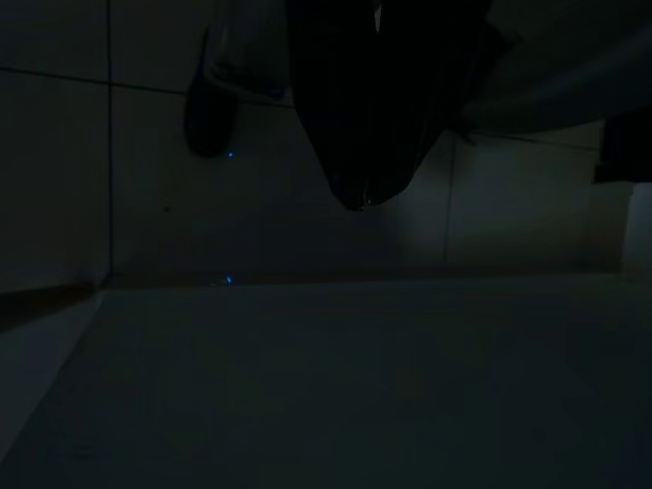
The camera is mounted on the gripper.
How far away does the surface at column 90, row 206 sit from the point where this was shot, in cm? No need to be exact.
59

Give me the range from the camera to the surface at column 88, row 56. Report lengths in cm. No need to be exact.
56

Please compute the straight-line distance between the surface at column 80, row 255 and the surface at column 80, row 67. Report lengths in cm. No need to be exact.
25

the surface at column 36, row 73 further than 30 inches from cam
No

